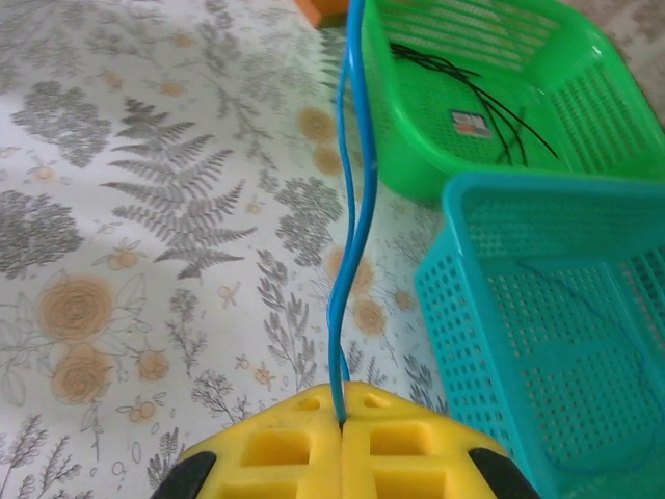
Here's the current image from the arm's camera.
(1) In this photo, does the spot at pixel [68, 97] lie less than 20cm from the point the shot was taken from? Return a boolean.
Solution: false
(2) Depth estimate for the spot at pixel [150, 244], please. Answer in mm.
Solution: around 280mm
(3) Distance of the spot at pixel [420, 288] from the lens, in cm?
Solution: around 33.9cm
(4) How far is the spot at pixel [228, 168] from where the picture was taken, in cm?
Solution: around 32.9cm
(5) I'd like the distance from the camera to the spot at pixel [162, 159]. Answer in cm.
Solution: around 30.9cm
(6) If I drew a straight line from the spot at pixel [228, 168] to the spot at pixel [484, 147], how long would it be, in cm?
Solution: around 30.1cm
